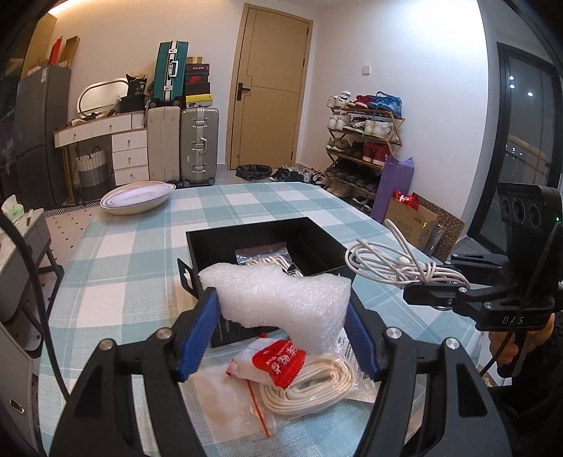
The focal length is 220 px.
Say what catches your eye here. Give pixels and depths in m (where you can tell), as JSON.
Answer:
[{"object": "red-and-white packet", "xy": [271, 362], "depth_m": 0.148}, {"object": "clear zip bag", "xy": [262, 255]}, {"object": "black box", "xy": [318, 243], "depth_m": 0.297}, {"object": "bagged cream cord", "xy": [310, 383]}, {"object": "checked tablecloth", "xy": [123, 246], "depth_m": 0.310}]

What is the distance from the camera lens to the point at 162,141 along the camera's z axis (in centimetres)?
154.5

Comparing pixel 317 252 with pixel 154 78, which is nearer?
pixel 317 252

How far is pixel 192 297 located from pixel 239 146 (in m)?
2.421

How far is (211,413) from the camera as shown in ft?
0.429

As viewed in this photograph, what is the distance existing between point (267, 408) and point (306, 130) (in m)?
2.817

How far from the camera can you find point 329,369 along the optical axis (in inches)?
6.31

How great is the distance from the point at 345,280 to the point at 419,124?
5.630ft

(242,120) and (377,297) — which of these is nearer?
(377,297)

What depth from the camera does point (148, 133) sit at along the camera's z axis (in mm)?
1450

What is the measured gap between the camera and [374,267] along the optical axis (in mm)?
161

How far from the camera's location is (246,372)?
0.155 metres

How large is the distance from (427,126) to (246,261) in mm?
1642

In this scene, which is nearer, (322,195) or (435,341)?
(435,341)

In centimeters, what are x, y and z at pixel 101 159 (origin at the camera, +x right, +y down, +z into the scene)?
(-161.5, -67.7, 136.4)

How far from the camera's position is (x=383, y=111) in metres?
1.238

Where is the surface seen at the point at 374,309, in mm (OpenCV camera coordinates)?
(131, 104, 265)

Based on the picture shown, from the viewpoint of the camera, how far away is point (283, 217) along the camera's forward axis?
0.487 meters
